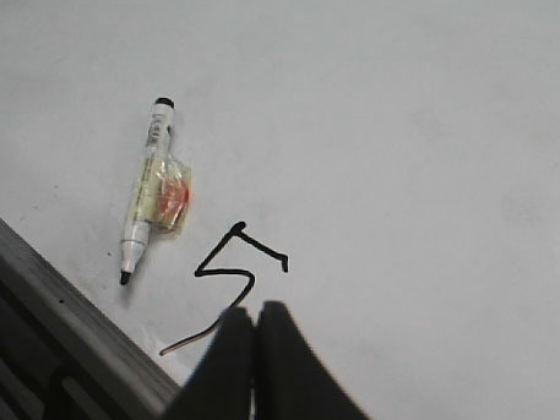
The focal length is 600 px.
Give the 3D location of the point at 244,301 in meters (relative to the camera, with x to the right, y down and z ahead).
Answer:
(-0.020, 0.051, 0.337)

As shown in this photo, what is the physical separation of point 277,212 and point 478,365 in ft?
0.451

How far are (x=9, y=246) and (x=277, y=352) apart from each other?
37.1cm

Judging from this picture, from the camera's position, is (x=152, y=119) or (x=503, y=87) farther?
(x=152, y=119)

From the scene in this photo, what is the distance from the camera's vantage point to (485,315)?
286 millimetres

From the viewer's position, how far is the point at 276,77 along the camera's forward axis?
0.404 m

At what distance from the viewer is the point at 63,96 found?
18.88 inches

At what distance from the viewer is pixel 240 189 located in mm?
373

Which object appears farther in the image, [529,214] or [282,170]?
[282,170]

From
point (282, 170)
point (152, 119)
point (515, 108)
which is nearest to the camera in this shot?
point (515, 108)

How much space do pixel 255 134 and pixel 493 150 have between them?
147 mm

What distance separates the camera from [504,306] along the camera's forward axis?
0.285m

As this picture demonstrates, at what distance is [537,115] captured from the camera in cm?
31.9

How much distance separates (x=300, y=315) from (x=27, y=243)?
211mm

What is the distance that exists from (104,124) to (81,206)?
7.0cm

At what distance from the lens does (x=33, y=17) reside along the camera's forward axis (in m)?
0.543

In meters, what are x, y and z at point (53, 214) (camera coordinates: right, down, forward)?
(-0.160, 0.003, 0.419)

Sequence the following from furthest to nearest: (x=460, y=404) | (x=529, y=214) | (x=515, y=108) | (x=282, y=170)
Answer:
1. (x=282, y=170)
2. (x=515, y=108)
3. (x=529, y=214)
4. (x=460, y=404)

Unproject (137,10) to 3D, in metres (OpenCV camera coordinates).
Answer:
(-0.118, -0.166, 0.491)

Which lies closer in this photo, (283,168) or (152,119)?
(283,168)

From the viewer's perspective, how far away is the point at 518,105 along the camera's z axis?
0.326m

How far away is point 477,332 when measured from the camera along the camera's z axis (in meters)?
0.284

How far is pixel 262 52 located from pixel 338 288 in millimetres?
187
